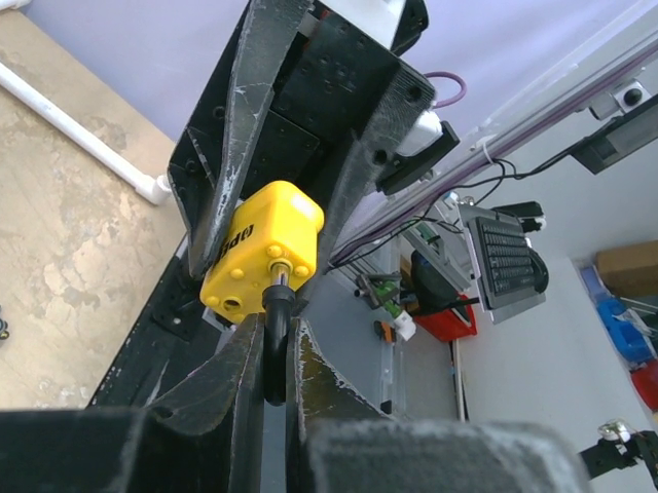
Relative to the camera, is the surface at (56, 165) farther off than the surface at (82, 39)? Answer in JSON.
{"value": false}

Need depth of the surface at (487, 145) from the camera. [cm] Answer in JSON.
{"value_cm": 78.8}

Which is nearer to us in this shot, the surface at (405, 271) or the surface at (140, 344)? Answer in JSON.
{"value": "surface at (140, 344)"}

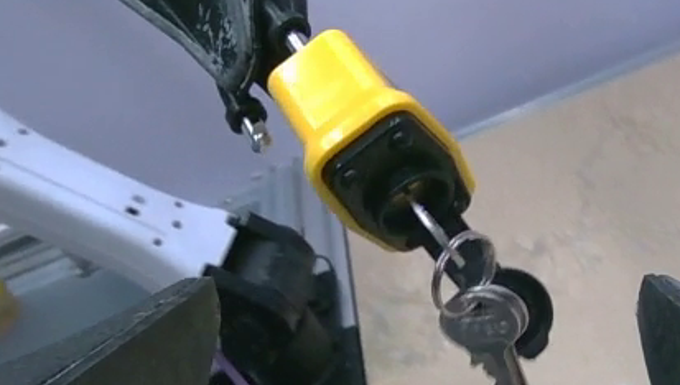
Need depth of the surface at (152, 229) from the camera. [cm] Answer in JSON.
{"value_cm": 49.6}

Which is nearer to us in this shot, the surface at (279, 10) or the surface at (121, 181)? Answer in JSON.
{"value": "surface at (279, 10)"}

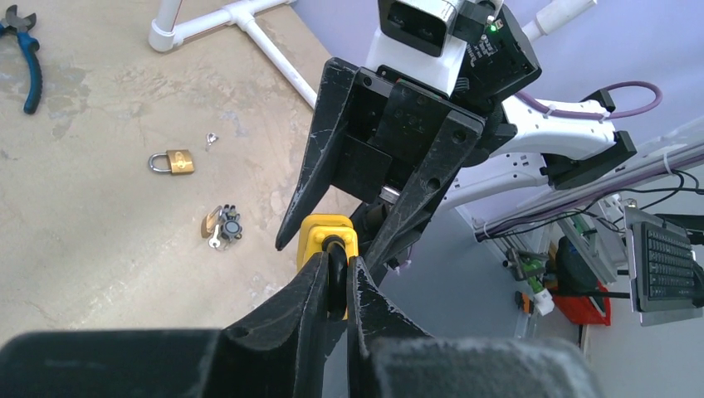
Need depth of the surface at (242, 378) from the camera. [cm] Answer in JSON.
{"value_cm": 4.6}

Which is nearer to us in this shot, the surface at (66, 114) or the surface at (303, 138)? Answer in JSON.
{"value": "surface at (66, 114)"}

